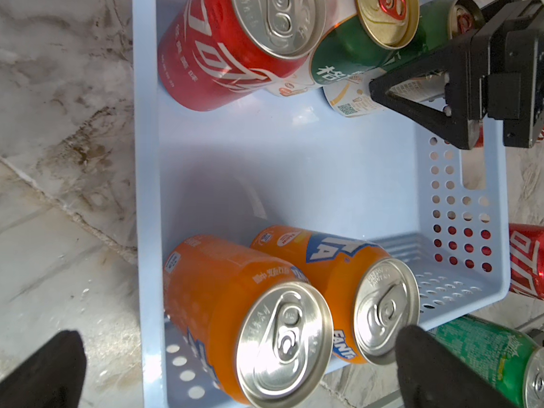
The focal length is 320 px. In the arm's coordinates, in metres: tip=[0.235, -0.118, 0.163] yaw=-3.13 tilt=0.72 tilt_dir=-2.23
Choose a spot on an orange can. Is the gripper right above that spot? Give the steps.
Orange can: pixel (249, 314)
Spot straight below the gripper: (135, 253)
Offset right in the picture ~ 0.027 m
Offset up in the picture ~ -0.008 m
Picture right, in the arm's axes = (cos(yaw), sin(yaw)) = (cos(-3.13), sin(-3.13)) = (-1.000, -0.012)
Picture up, in the arm's axes = (-sin(yaw), cos(yaw)) = (0.012, -1.000)
Move = offset right * picture right + offset up * picture up = 0.027 * (-1.000, -0.012) + (-0.008) * (0.012, -1.000) = (-0.027, 0.008) m
Target = tip + move = (0.235, -0.118) + (-0.027, 0.008) = (0.208, -0.110) m
Distance to move = sqrt((-0.027)**2 + 0.008**2) = 0.028 m
Lined up (within 0.02 m)? 0.028 >= 0.02, so no
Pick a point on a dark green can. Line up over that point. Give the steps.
Dark green can: pixel (495, 350)
Spot straight below the gripper: (135, 253)
Offset right in the picture ~ 0.278 m
Offset up in the picture ~ -0.084 m
Picture right, in the arm's axes = (cos(yaw), sin(yaw)) = (cos(-3.13), sin(-3.13)) = (-1.000, -0.012)
Picture up, in the arm's axes = (-sin(yaw), cos(yaw)) = (0.012, -1.000)
Move = offset right * picture right + offset up * picture up = 0.278 * (-1.000, -0.012) + (-0.084) * (0.012, -1.000) = (-0.279, 0.081) m
Target = tip + move = (0.235, -0.118) + (-0.279, 0.081) = (-0.044, -0.037) m
Distance to move = sqrt((-0.279)**2 + 0.081**2) = 0.291 m
Lined up before the move (within 0.02 m)? 0.291 >= 0.02, so no
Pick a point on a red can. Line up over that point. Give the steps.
Red can: pixel (246, 30)
Spot straight below the gripper: (135, 253)
Offset right in the picture ~ 0.022 m
Offset up in the picture ~ 0.108 m
Picture right, in the arm's axes = (cos(yaw), sin(yaw)) = (cos(-3.13), sin(-3.13)) = (-1.000, -0.012)
Picture up, in the arm's axes = (-sin(yaw), cos(yaw)) = (0.012, -1.000)
Move = offset right * picture right + offset up * picture up = 0.022 * (-1.000, -0.012) + 0.108 * (0.012, -1.000) = (-0.021, -0.108) m
Target = tip + move = (0.235, -0.118) + (-0.021, -0.108) = (0.214, -0.226) m
Distance to move = sqrt((-0.021)**2 + (-0.108)**2) = 0.110 m
Lined up before the move (within 0.02 m)? 0.110 >= 0.02, so no
